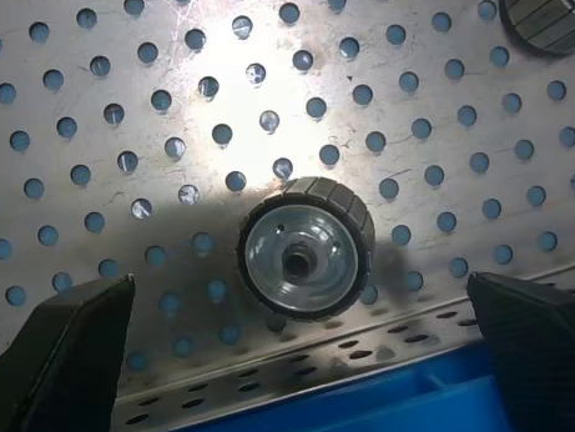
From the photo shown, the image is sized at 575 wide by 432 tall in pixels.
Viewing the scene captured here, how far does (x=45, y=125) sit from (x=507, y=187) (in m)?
0.16

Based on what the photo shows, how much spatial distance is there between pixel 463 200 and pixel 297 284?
72mm

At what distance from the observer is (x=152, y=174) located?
0.547 feet

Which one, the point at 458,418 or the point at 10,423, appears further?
the point at 458,418

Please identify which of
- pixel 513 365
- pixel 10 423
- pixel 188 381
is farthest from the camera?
pixel 188 381

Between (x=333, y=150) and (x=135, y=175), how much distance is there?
0.07 metres

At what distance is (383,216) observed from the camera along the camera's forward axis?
0.17 meters

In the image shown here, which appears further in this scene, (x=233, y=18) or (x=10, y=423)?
(x=233, y=18)

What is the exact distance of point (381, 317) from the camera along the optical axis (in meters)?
0.17

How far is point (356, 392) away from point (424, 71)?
11.4 centimetres

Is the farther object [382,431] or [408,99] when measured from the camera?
[408,99]

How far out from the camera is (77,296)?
8.3 centimetres

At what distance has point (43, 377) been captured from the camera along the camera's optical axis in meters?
0.06

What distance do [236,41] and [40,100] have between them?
7.0cm

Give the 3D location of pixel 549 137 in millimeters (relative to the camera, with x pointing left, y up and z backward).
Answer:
(-92, 27, -182)

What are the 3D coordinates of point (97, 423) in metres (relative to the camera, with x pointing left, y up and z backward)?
(0.031, -0.034, -0.076)

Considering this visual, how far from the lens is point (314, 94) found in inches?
6.84

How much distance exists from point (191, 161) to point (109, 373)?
9.7cm

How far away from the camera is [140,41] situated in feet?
0.55

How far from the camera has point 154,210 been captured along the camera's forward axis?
16.6 cm

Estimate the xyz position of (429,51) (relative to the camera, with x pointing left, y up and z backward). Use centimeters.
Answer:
(-4.9, 5.7, -17.8)

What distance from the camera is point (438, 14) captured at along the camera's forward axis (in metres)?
0.18

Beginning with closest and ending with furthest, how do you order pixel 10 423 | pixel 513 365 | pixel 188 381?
pixel 10 423, pixel 513 365, pixel 188 381
